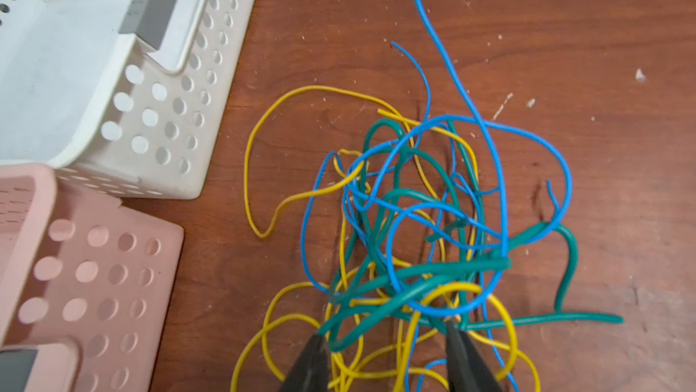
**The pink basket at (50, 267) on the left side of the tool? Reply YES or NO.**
YES

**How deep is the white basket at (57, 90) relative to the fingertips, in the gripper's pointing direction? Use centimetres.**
21.4 centimetres

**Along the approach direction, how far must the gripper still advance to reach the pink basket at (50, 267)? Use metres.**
0.036 metres

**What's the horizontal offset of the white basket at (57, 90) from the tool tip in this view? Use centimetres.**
28.6 centimetres left

